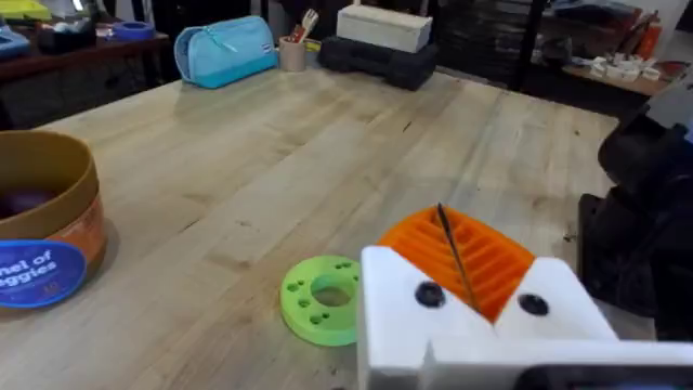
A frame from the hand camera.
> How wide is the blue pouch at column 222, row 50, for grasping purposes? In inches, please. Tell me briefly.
The blue pouch at column 222, row 50 is approximately 4.4in in width.
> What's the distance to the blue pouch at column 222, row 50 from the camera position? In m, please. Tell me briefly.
From the lens, the blue pouch at column 222, row 50 is about 0.737m away.
